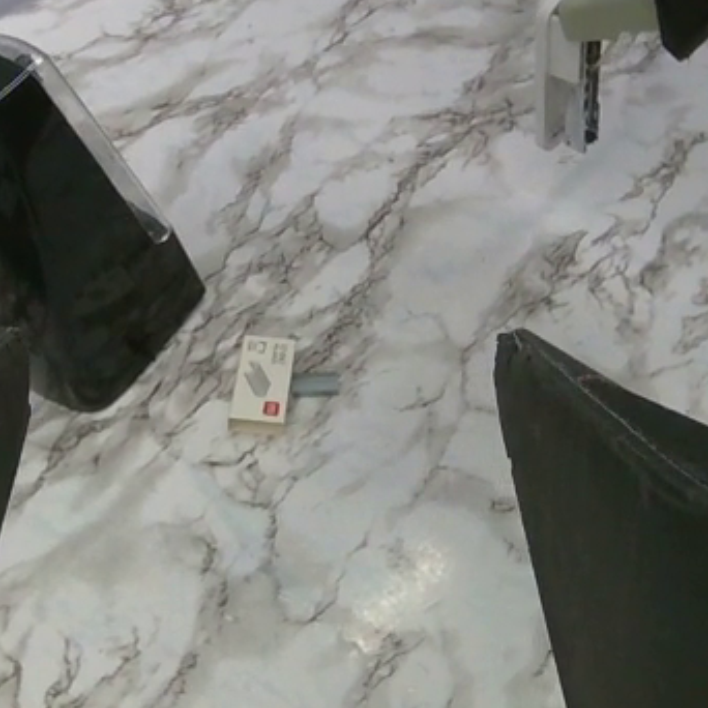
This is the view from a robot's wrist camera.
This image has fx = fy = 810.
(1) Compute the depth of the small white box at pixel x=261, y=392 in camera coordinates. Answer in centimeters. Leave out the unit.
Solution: 44.8
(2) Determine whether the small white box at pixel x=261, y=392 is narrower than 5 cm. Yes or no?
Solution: yes
